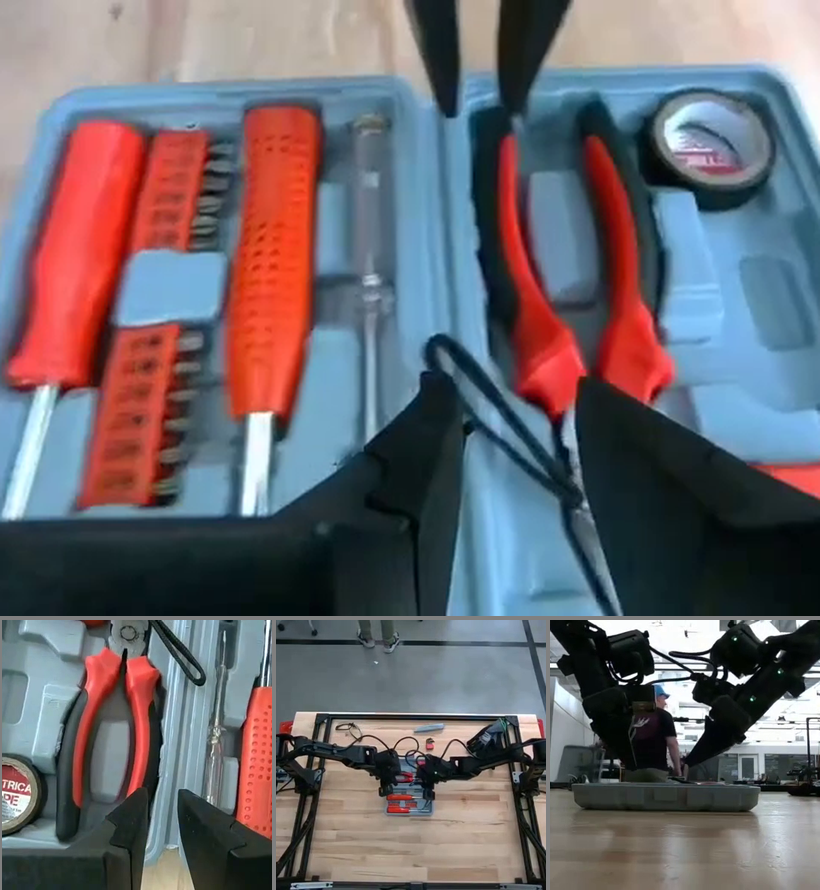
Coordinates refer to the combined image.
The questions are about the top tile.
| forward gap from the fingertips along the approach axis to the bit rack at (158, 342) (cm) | 4.4 |
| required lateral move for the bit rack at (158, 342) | left |
